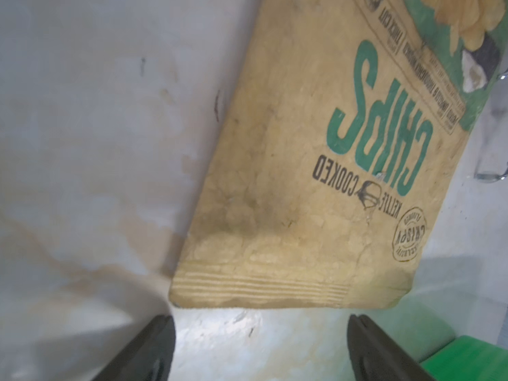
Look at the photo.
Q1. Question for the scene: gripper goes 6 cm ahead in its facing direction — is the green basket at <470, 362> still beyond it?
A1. Yes.

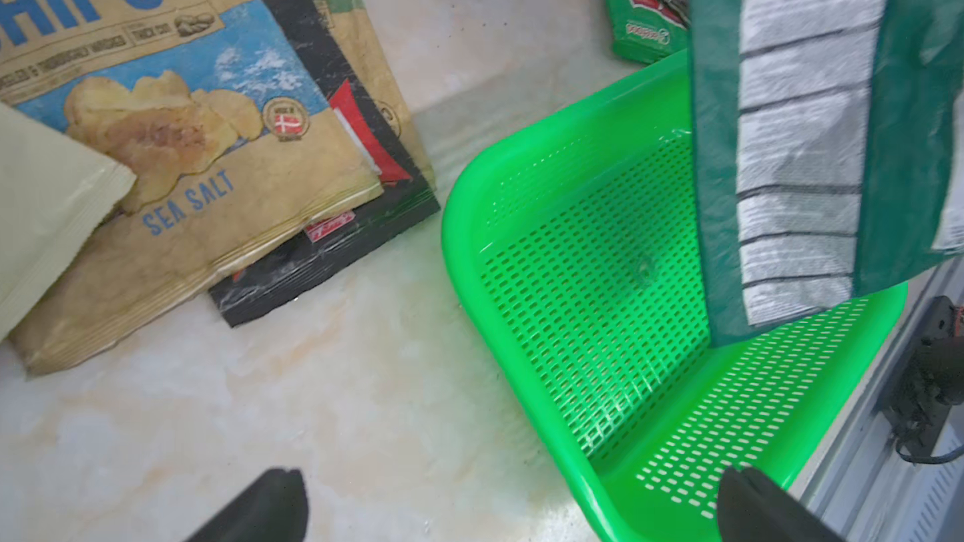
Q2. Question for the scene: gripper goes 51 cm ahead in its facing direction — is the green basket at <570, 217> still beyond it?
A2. No.

